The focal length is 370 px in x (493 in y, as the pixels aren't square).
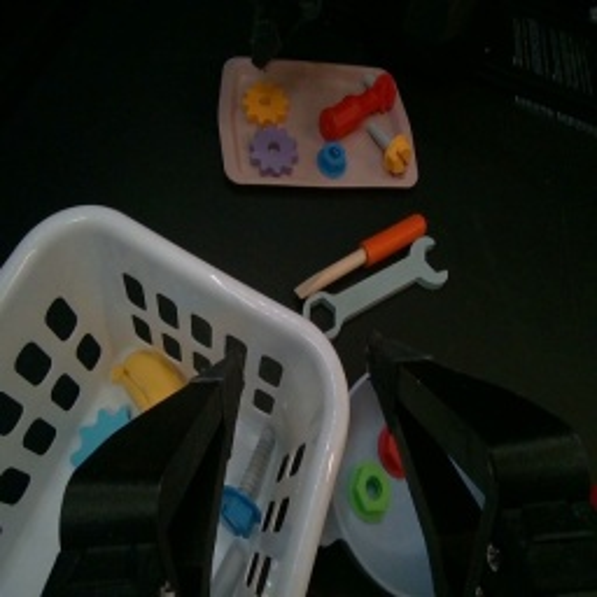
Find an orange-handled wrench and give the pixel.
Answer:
[374,262]

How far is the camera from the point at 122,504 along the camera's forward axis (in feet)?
0.227

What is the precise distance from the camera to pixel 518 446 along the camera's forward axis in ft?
0.239

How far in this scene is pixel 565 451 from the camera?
0.073m

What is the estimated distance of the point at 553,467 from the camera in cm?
7.2

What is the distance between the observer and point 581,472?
7.2 centimetres

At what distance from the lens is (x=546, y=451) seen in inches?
2.86

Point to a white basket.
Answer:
(94, 281)

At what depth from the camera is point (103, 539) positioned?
69 mm

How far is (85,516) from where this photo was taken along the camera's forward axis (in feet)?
0.225
